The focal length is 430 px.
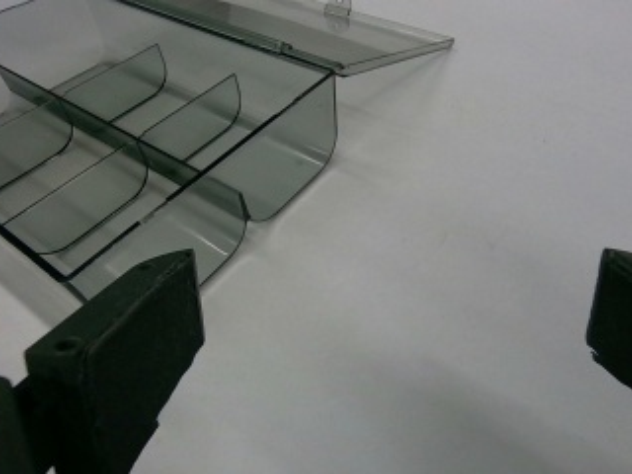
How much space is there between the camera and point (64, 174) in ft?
0.71

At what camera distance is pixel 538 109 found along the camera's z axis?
214 mm

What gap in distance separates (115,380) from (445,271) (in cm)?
12.3

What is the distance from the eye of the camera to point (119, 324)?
0.06 meters

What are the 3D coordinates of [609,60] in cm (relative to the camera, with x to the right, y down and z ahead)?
(17.3, -10.5, 23.7)

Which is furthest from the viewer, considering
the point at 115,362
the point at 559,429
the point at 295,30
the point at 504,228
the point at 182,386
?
the point at 295,30

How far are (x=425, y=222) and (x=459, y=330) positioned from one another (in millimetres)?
50

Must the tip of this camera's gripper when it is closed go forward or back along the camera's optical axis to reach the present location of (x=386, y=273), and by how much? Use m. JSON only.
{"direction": "forward", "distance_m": 0.050}

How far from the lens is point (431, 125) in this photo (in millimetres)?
214

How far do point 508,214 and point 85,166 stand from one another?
19.7 cm

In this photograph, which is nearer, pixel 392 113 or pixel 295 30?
pixel 392 113

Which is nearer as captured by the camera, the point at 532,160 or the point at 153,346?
the point at 153,346

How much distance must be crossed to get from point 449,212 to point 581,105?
0.354 feet

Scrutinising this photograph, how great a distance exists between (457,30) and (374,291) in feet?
0.68

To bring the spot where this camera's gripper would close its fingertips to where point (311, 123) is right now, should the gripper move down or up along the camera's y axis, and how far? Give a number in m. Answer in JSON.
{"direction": "up", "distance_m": 0.052}

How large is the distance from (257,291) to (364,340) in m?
0.04

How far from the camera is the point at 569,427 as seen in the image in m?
0.12

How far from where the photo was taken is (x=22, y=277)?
7.05 inches

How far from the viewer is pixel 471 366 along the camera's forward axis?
0.442 ft

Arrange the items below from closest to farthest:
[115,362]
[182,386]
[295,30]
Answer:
[115,362], [182,386], [295,30]

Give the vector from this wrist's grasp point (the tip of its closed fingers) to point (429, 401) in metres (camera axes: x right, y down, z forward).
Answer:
(0.015, 0.044, 0.018)

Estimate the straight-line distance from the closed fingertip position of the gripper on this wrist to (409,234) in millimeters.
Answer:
64

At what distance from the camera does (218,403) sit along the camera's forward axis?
13.8cm

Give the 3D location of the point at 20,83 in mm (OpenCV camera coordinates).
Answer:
(-151, -79, 235)

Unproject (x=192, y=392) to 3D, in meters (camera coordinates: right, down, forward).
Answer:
(-0.039, 0.050, 0.141)

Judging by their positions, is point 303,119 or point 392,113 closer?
point 303,119

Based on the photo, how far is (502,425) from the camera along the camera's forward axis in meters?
0.12
